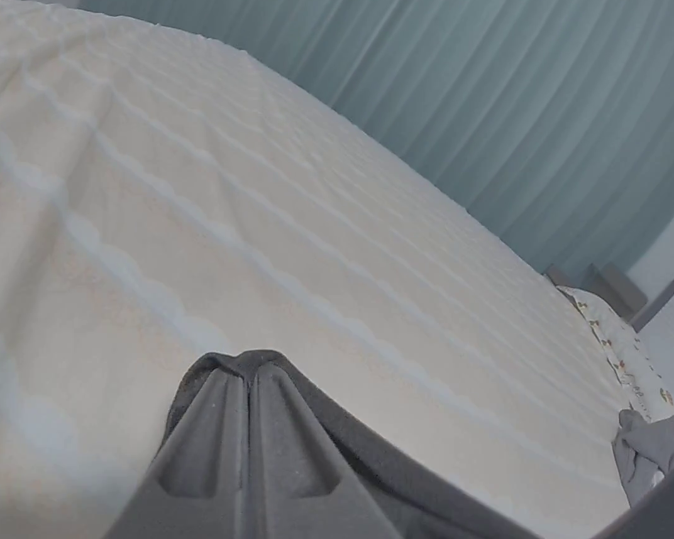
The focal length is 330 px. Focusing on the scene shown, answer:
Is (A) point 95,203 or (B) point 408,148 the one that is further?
(B) point 408,148

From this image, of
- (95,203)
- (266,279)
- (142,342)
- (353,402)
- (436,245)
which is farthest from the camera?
(436,245)

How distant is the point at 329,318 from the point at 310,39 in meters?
1.379

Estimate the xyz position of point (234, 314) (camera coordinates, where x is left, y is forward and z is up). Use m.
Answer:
(0.053, 0.167, -0.025)

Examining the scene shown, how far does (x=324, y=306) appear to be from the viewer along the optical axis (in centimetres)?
22.5

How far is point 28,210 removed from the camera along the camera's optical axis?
4.24 inches

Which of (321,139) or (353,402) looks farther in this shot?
(321,139)

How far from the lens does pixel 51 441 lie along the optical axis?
74 millimetres

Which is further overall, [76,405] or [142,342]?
[142,342]

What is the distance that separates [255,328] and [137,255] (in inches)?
2.87

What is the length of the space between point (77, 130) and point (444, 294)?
39.9 centimetres

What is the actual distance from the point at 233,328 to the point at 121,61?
369mm

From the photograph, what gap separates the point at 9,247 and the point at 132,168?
109mm

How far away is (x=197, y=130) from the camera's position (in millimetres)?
285

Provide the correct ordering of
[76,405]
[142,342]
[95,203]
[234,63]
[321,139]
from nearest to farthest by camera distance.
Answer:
[76,405], [142,342], [95,203], [321,139], [234,63]

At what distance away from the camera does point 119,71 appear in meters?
0.261

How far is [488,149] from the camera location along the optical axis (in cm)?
131.1

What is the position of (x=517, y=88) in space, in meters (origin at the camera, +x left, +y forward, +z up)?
(-0.783, 1.175, 0.682)

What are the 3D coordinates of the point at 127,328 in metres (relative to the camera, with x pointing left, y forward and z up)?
(0.085, 0.119, -0.028)

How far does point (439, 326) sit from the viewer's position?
31.9cm

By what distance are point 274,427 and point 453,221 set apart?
2.617ft

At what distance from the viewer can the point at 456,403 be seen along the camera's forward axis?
0.248m

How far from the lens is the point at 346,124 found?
0.945 metres
